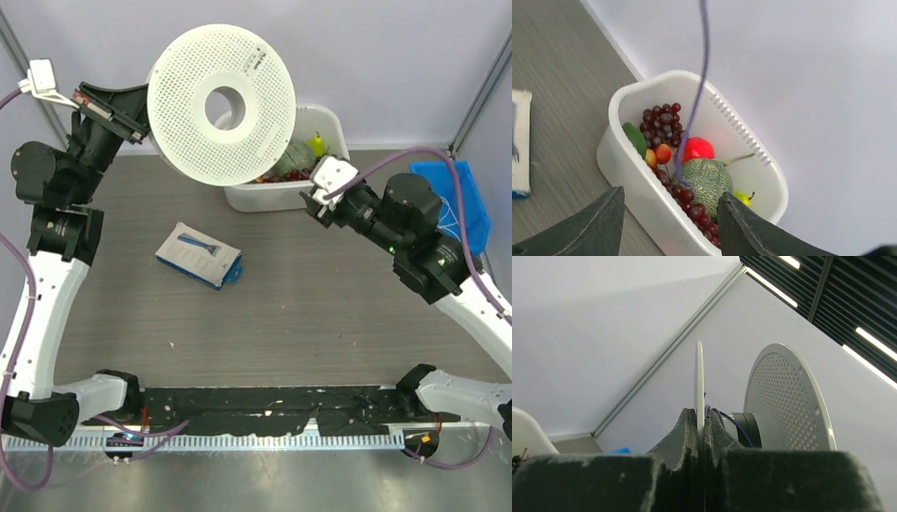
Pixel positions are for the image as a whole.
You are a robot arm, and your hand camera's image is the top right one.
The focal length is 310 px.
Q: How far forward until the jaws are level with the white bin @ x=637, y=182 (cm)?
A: Roughly 20.4 cm ahead of the tips.
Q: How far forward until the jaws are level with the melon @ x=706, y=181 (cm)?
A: Roughly 24.1 cm ahead of the tips.
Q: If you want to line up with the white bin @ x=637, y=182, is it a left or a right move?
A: My answer: left.
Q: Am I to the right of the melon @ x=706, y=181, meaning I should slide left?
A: No.
